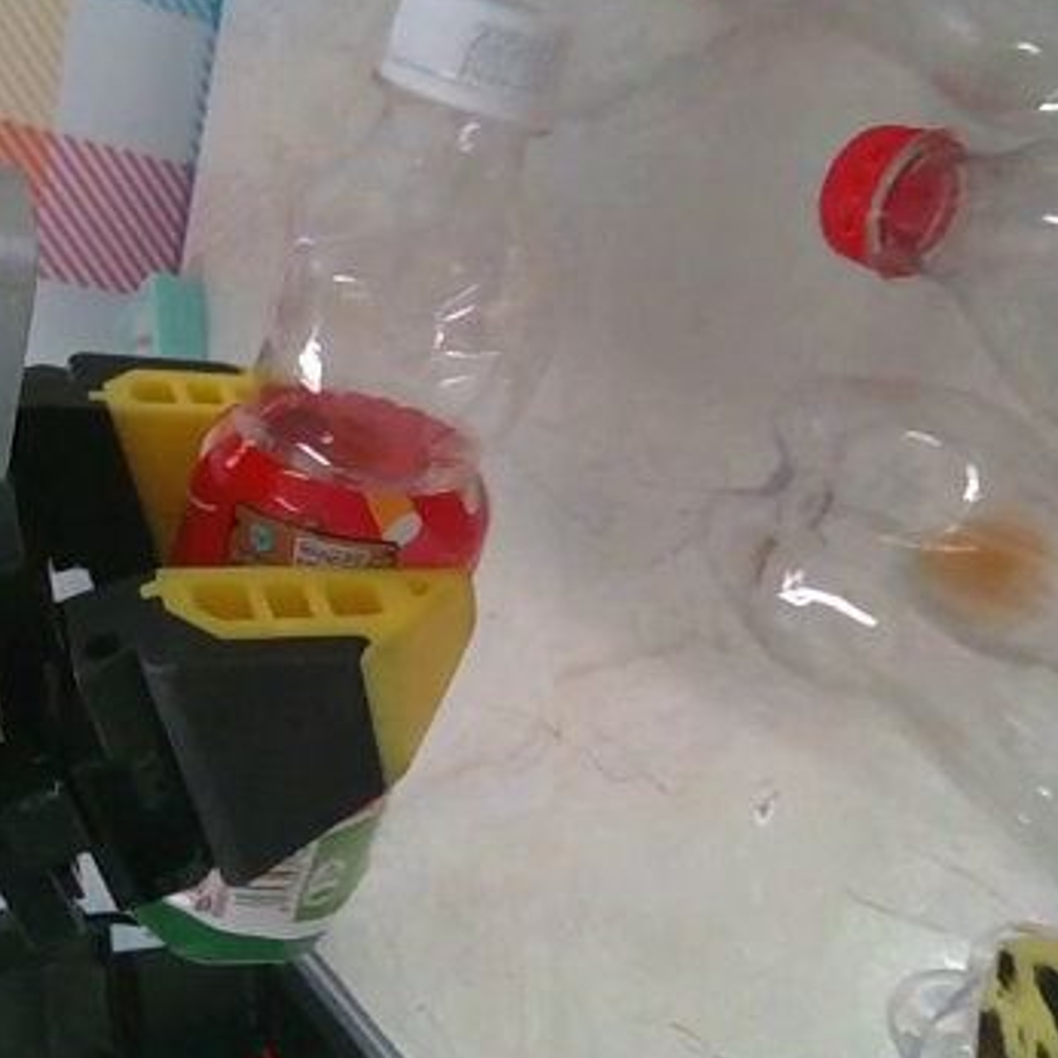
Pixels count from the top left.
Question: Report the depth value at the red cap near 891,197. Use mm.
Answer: 251 mm

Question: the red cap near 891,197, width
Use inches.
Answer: 1.1 in

